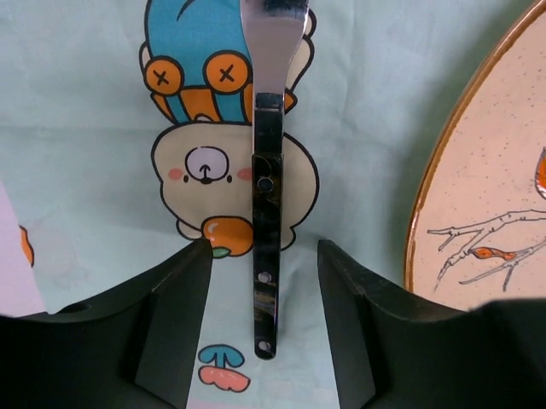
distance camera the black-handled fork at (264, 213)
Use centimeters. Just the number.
14.2

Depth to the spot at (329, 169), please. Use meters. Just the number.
0.134

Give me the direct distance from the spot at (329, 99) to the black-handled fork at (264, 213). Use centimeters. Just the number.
5.2

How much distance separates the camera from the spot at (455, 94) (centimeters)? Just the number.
11.6

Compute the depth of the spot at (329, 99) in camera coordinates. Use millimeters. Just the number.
123

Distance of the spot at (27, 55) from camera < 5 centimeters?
no

